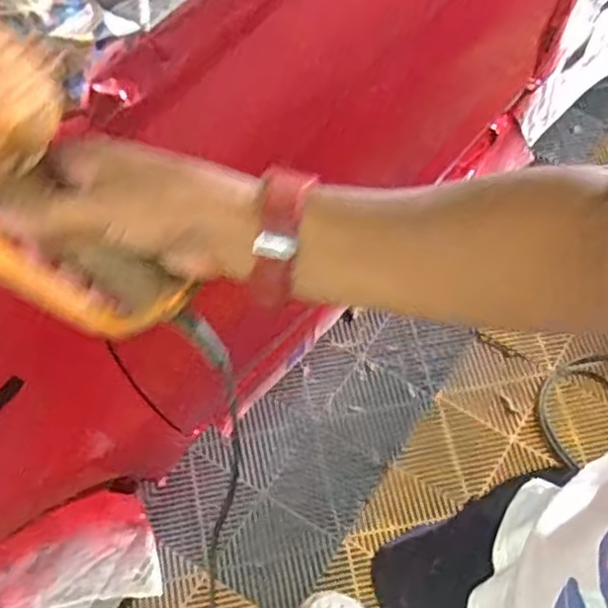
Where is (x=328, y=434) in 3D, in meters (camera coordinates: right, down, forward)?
(0.055, 0.294, 1.571)

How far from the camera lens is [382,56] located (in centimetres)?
147.6

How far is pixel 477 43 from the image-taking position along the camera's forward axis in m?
1.457

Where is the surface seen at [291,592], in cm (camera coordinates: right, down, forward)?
(-2.7, 59.1, 140.3)

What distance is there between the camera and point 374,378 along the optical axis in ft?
5.318

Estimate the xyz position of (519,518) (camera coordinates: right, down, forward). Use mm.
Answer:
(200, 200, 641)

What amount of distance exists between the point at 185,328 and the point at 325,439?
1.143 m

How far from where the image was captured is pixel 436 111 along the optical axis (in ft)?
5.389

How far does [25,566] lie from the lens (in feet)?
3.249

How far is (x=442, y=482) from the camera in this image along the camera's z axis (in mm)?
1520

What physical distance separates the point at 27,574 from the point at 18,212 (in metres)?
0.760

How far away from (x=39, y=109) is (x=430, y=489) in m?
1.273

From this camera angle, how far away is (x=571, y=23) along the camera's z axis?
1.554m

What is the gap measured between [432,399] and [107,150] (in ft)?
4.176

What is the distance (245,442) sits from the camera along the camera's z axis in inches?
61.45

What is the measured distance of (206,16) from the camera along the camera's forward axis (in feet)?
2.568

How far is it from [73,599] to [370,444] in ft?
2.275
